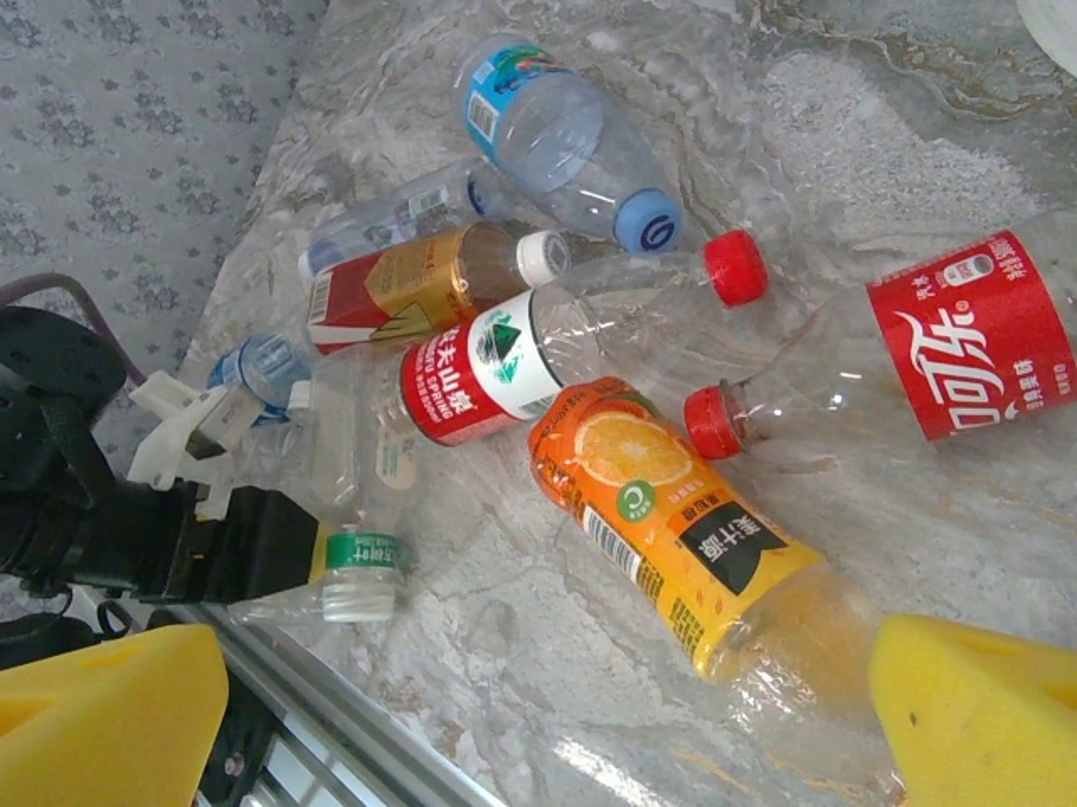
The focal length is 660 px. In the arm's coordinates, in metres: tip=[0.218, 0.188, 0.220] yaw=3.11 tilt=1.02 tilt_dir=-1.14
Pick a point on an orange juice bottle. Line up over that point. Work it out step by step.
Orange juice bottle: pixel (673, 538)
Where the gripper would land: (858, 677)
Gap right in the picture ≈ -0.045 m
Gap up in the picture ≈ 0.049 m
Picture right, in the arm's axes = (cos(yaw), sin(yaw)) = (cos(3.11), sin(3.11)) = (-1.000, 0.032)
Picture up, in the arm's axes = (-sin(yaw), cos(yaw)) = (-0.032, -1.000)
Move = gap right × picture right + gap up × picture up = -0.045 × (-1.000, 0.032) + 0.049 × (-0.032, -1.000) = (0.043, -0.050) m
Target = tip + move = (0.218, 0.188) + (0.043, -0.050) = (0.261, 0.138) m
Distance to move = √(0.043² + (-0.050)²) = 0.066 m
Lined up before moving (within 0.02 m)? 0.066 ≥ 0.02, so no
